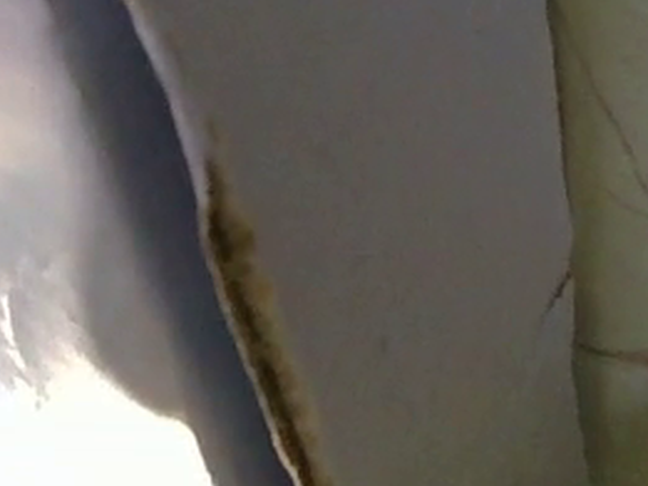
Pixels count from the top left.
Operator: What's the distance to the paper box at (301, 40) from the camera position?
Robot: 2.3in
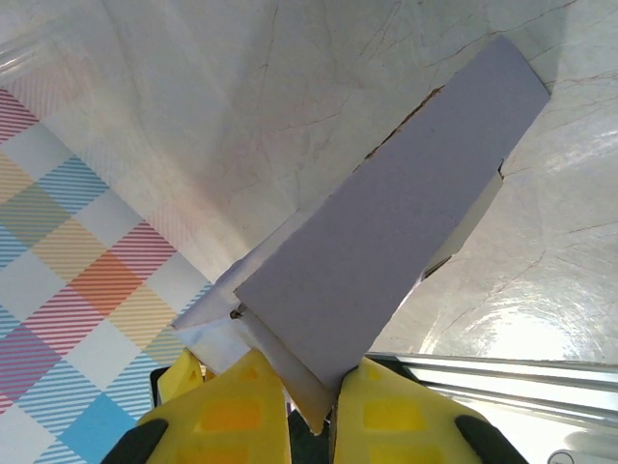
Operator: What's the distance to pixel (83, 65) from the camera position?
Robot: 14.5in
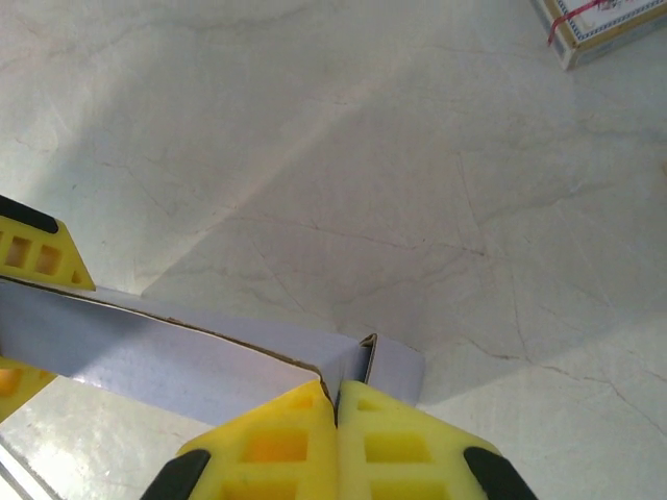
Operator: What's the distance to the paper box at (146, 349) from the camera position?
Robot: 4.4in
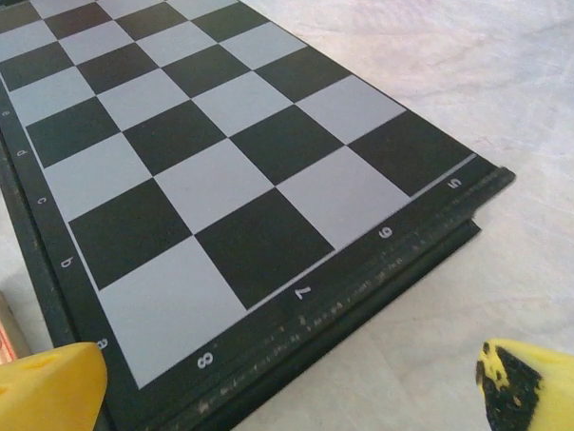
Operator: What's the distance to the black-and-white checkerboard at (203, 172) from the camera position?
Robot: 6.6in
